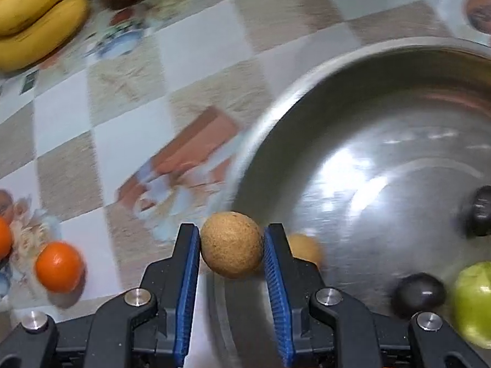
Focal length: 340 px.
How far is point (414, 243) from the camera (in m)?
0.156
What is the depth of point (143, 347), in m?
0.065
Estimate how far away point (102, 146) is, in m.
0.236
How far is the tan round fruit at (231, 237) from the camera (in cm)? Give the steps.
Physical size ~ 2.5 cm
Edge pixels: (230, 211), (233, 277)
Size in pixels = sqrt((233 - 230)**2 + (277 - 211)**2) = 66 px
Depth = focal length * physical size / size in pixels = 340 * 2.5 / 66 = 12.9 cm
